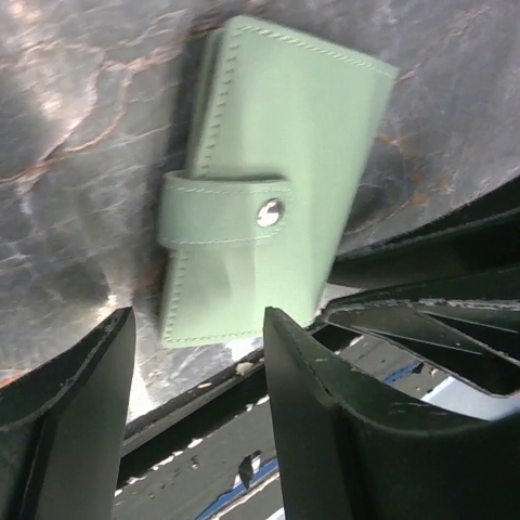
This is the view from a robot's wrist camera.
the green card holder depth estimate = 0.145m
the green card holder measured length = 0.105m
